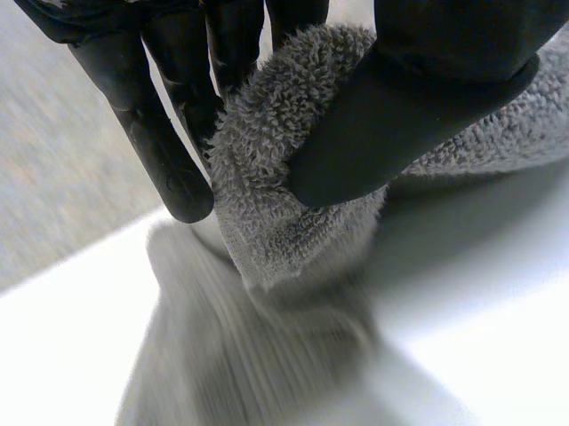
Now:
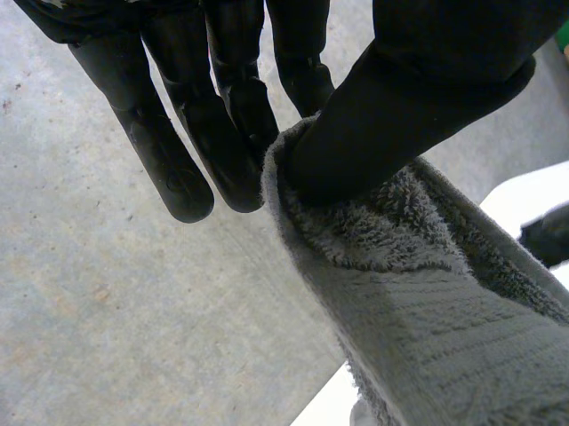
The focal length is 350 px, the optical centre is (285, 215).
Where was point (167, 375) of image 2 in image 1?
[22, 105]
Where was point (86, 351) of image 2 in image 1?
out of view
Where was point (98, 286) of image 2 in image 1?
out of view
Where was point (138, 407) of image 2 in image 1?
out of view
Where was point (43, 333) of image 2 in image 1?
out of view
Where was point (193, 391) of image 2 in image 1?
[55, 134]
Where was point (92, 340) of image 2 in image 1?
out of view
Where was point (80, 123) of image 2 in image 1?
out of view
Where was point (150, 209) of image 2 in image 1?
out of view
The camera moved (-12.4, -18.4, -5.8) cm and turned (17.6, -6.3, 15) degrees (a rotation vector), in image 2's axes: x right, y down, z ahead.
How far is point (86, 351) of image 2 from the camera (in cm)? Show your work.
In image 1: out of view, so can't triangulate
Estimated depth ≈ 57.5 cm
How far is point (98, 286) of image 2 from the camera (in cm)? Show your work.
In image 1: out of view, so can't triangulate
Estimated depth ≈ 59.7 cm
